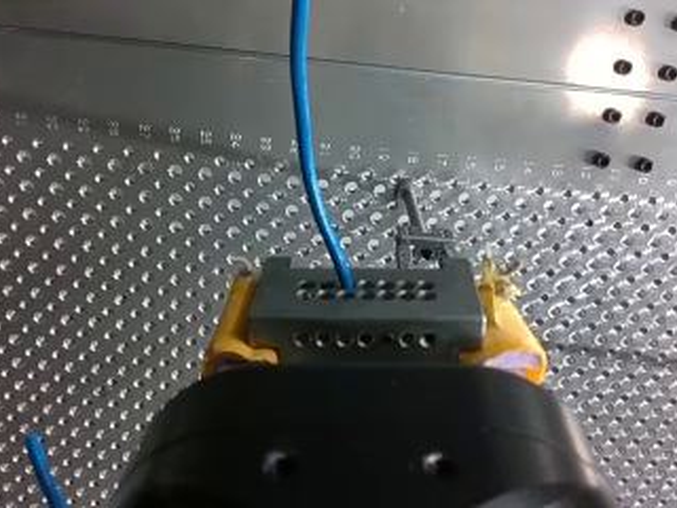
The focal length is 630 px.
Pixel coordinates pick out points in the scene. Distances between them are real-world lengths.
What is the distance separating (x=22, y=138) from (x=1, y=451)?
26.4 centimetres

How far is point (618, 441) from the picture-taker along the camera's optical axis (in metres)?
0.511

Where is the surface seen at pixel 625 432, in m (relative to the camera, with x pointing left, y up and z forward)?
(-0.234, -0.146, 0.509)

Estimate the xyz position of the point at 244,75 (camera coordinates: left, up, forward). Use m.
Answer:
(0.061, 0.116, 0.415)

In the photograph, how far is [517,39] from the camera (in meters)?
0.402

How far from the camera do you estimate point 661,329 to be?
1.554ft

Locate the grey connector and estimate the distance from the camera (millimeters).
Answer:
(360,307), 117 millimeters

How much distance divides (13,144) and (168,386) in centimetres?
20.7

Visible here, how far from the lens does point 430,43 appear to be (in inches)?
15.92

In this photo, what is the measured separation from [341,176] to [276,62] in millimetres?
86

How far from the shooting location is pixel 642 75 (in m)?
0.408

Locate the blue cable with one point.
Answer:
[303,128]

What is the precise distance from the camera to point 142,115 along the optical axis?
1.398ft

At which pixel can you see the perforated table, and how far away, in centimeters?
(77, 212), 45.1 centimeters

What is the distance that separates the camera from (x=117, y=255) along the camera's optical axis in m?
0.463

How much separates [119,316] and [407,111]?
10.20 inches

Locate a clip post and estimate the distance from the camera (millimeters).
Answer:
[415,240], 324 millimeters

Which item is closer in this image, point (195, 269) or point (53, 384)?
point (195, 269)

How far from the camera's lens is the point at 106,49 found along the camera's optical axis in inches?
16.21

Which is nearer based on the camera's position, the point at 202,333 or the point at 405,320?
the point at 405,320

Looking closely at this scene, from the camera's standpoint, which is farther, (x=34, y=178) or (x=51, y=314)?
(x=51, y=314)
